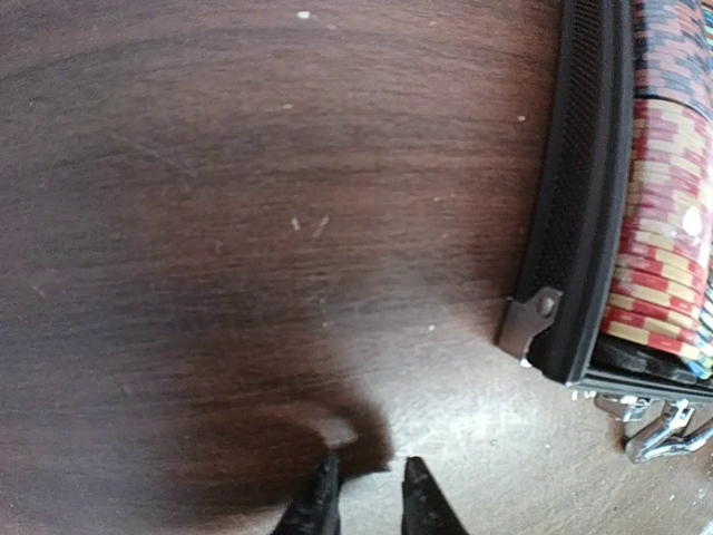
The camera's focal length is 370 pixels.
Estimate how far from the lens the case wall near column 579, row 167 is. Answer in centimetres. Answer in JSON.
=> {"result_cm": 8.8}
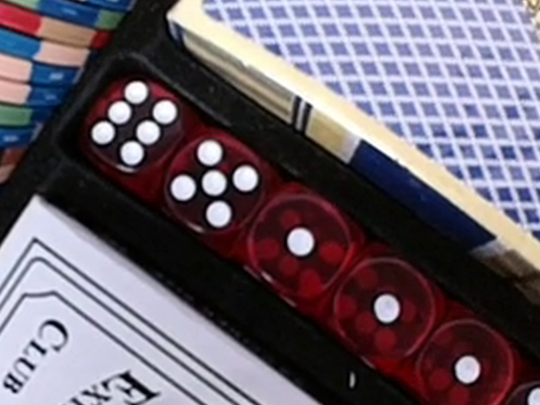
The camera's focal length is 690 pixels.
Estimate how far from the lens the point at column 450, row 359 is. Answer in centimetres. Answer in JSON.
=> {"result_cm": 10.2}
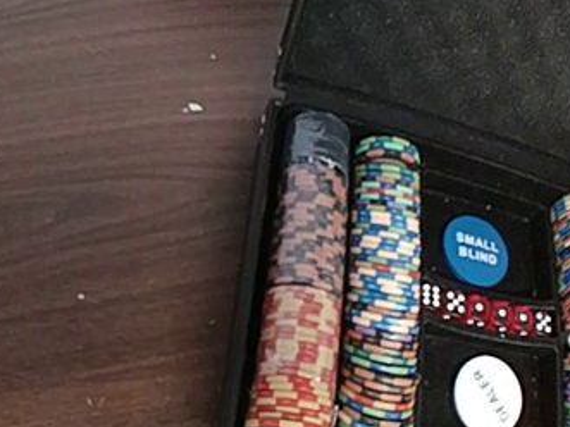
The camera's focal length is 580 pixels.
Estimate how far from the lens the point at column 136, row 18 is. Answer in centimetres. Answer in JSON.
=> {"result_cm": 39.1}
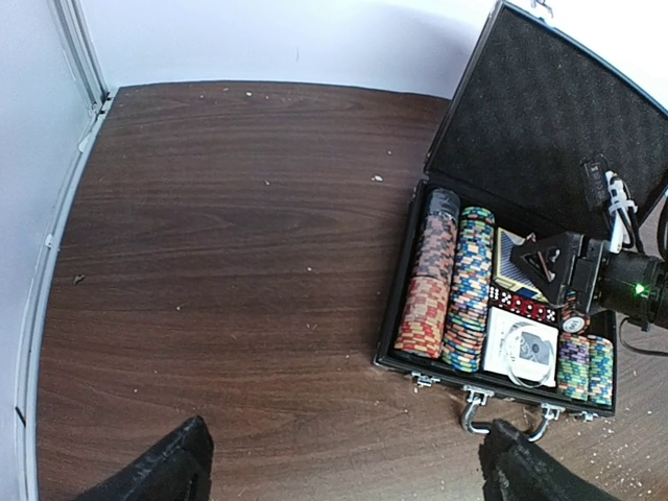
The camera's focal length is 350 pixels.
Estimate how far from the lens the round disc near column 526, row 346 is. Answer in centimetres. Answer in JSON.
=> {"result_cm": 30.7}
